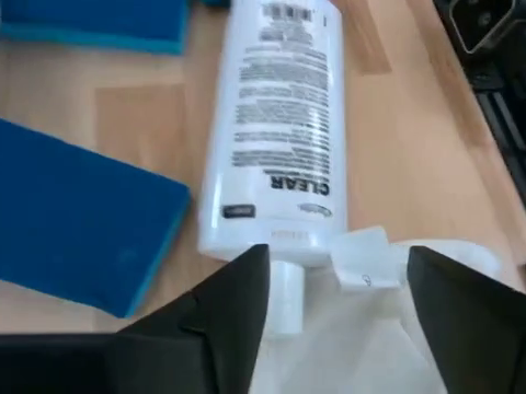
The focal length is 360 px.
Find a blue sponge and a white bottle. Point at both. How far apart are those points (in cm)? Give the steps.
Blue sponge: pixel (71, 217), depth ≈ 15.2 cm
White bottle: pixel (273, 197), depth ≈ 15.4 cm
Offset across the image ≈ 8.8 cm
Depth offset = 15.4 - 15.2 = 0.2 cm
Straight-line distance = sqrt(offset across the image^2 + depth offset^2) = sqrt(8.8^2 + 0.2^2) = 8.8 cm
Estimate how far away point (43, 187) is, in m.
0.15
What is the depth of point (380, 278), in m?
0.15
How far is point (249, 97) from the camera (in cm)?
17.4
